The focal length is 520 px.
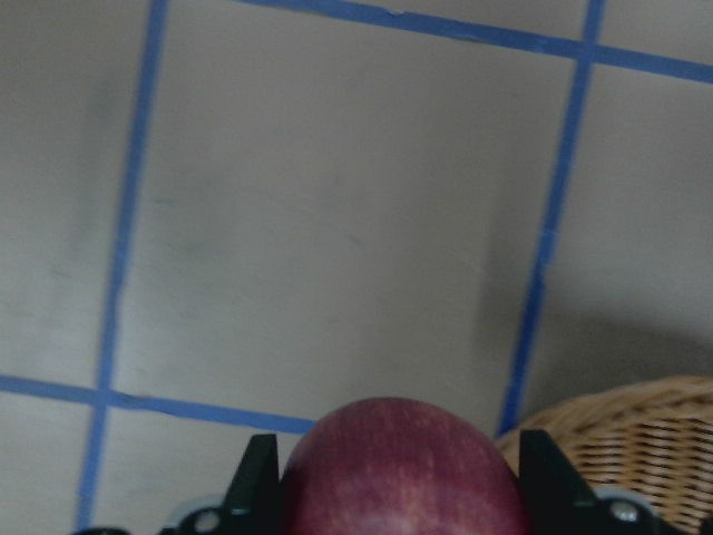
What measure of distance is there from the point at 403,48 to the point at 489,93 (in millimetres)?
54

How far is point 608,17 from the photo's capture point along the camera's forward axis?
286mm

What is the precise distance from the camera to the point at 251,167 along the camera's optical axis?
291mm

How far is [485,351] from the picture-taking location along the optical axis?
11.97 inches

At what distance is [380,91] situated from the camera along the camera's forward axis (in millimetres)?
288

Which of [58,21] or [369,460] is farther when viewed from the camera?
[58,21]

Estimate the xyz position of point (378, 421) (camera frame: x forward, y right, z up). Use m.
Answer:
(0.159, 0.006, -0.047)

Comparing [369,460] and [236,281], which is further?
[236,281]

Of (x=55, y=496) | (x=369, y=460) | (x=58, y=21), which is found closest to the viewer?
(x=369, y=460)

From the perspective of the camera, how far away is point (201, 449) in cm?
30.6

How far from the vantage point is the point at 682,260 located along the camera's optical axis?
301 mm

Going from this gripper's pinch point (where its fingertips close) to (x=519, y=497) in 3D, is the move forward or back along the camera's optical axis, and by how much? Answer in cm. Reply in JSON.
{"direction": "back", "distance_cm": 2.0}

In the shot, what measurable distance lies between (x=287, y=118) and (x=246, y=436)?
18.5 cm

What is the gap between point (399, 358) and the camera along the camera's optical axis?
11.95 inches

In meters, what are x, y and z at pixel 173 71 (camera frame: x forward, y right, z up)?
(0.285, -0.102, 0.108)

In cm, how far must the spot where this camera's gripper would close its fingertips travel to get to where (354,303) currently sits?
14.5

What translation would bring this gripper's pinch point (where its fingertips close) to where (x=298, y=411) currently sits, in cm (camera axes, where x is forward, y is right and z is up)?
(14.5, -4.8, -2.7)

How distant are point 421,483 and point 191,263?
203 millimetres

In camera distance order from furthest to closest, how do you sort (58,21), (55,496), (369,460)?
(55,496) → (58,21) → (369,460)

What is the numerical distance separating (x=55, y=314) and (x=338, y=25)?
0.751 feet

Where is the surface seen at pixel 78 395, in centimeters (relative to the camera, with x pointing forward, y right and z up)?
(30.2, -16.4, -7.4)

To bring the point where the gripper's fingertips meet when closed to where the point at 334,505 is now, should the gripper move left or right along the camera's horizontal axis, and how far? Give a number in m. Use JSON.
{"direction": "left", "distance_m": 0.018}

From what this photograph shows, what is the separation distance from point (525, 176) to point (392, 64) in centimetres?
9.7

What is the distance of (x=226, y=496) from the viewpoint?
0.385ft

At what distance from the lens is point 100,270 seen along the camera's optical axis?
295 millimetres

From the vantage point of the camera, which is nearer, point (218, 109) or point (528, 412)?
point (218, 109)

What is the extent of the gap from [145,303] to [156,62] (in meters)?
0.134
